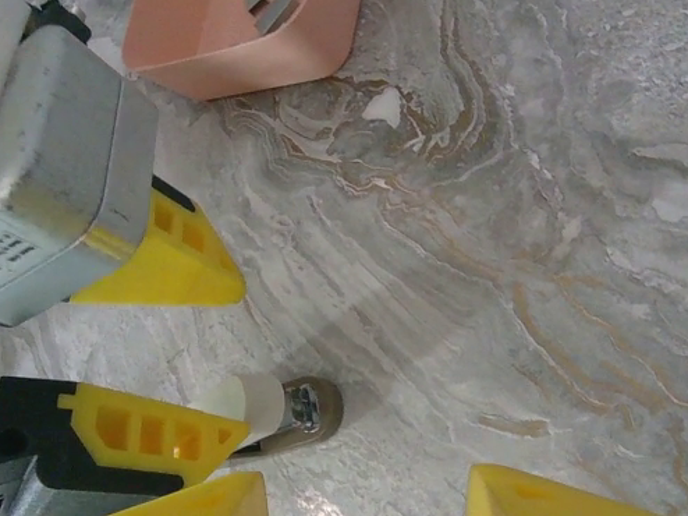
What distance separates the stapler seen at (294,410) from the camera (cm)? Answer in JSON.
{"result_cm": 20.5}

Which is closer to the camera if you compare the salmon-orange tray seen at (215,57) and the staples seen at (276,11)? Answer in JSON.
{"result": "salmon-orange tray"}

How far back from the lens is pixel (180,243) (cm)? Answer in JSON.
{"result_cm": 18.4}

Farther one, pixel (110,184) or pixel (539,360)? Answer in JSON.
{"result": "pixel (539,360)"}

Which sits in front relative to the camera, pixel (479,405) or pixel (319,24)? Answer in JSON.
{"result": "pixel (479,405)"}

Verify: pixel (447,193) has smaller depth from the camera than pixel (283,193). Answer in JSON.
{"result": true}

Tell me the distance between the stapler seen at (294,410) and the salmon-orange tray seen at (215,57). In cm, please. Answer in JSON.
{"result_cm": 16.7}

